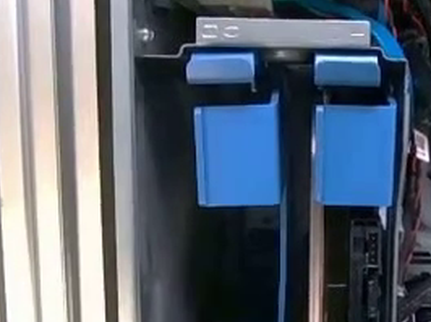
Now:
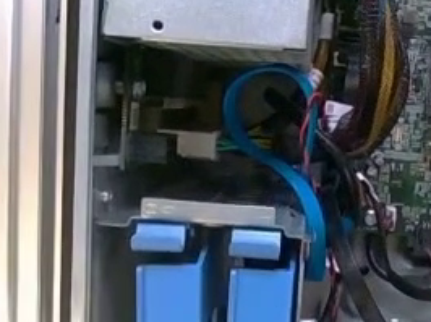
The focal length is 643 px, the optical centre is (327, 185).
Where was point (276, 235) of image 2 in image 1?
[372, 60]
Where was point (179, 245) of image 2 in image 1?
[247, 74]
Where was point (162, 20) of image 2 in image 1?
out of view
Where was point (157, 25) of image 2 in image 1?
out of view
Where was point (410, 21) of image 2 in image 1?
out of view
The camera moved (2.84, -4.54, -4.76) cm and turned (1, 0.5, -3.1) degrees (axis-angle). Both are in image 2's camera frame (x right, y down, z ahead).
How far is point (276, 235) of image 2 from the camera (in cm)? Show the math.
Match in image 1: (372, 60)
Lens distortion: small
With the camera's turn undone = (372, 60) rotated by (-1, -0.5, 3.1) degrees = (373, 74)
Shift in y = 74 - 235 = -161 px
Pixels from centre = 74 - 185 = -111 px
Depth = (focal length * move down - pixels from centre * move ahead) / shift = (643 * (-4.54) - (-111) * (-4.76)) / (-161) = (-2919.22 - 528.36) / (-161) = -3447.58 / (-161) = 21.4 cm
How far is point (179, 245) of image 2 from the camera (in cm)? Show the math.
Match in image 1: (247, 74)
Lens distortion: small
With the camera's turn undone = (247, 74) rotated by (-1, -0.5, 3.1) degrees = (247, 81)
Shift in y = 81 - 245 = -164 px
Pixels from centre = 81 - 185 = -104 px
Depth = (focal length * move down - pixels from centre * move ahead) / shift = (643 * (-4.54) - (-104) * (-4.76)) / (-164) = (-2919.22 - 495.04) / (-164) = -3414.26 / (-164) = 20.8 cm
